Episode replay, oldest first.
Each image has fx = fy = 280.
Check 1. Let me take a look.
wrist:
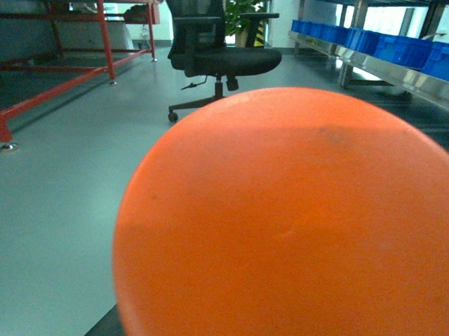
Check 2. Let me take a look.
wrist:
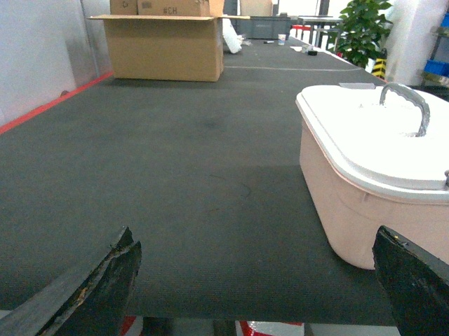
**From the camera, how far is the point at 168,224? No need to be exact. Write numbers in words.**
Forty-three centimetres.

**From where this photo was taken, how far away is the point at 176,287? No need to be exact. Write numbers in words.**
Thirty-five centimetres.

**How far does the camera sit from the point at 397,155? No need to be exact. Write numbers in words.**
Twenty-nine centimetres.

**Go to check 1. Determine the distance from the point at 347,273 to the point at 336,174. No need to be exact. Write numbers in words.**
Three centimetres.

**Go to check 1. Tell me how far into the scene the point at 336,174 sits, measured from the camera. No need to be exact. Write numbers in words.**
Eight centimetres.

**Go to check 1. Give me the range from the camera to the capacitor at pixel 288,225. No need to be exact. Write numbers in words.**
Seven centimetres.

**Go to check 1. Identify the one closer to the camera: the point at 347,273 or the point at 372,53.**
The point at 347,273.

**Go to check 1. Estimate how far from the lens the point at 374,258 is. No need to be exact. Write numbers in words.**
Seven centimetres.

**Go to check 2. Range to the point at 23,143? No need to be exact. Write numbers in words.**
Sixty-six centimetres.

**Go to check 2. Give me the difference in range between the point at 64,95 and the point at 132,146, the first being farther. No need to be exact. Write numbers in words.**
Thirty-five centimetres.

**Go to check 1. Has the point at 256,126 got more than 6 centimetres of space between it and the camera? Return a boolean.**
True

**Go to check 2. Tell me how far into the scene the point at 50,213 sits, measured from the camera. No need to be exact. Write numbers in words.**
Forty-four centimetres.

